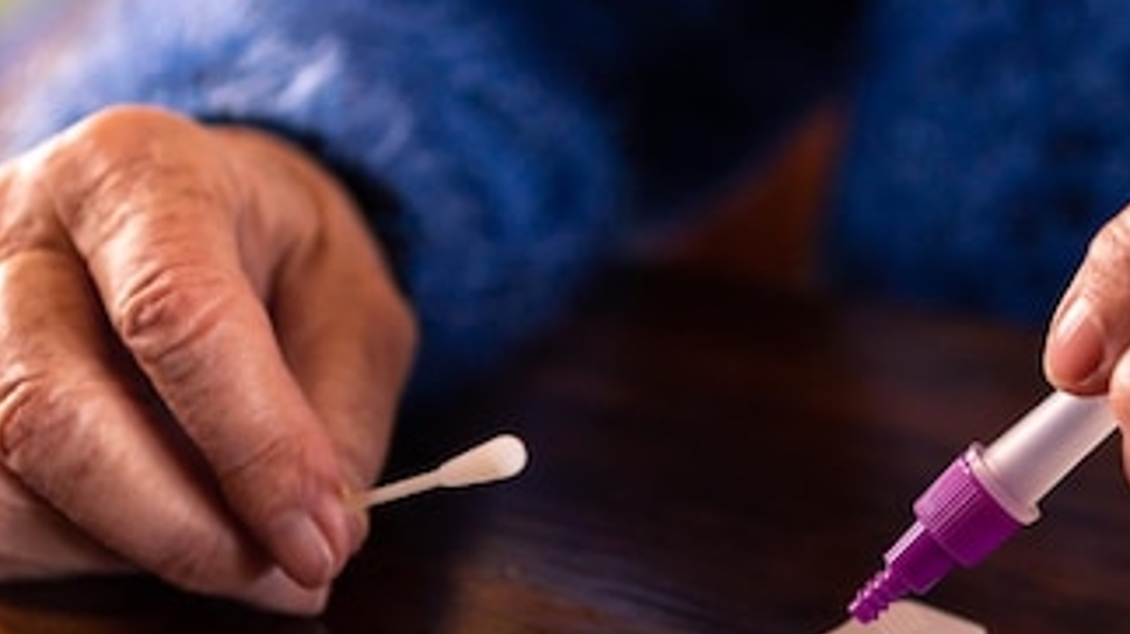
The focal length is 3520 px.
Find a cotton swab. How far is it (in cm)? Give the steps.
Pixel: (456, 471)
Opposite edges: (358, 502), (523, 450)
Apparent span = √((523 - 358)² + (502 - 450)²) = 173 px
Actual span ≈ 2.2 cm
Depth = focal length × actual span / apparent span = 3520 × 2.2 / 173 = 44.8 cm
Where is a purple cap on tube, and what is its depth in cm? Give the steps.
Pixel: (939, 537)
Opposite edges: (858, 618), (988, 488)
Apparent span = √((988 - 858)² + (618 - 488)²) = 184 px
Actual span ≈ 2.2 cm
Depth = focal length × actual span / apparent span = 3520 × 2.2 / 184 = 42.1 cm
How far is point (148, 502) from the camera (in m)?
0.434
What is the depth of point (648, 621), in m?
0.444
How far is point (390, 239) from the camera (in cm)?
52.6
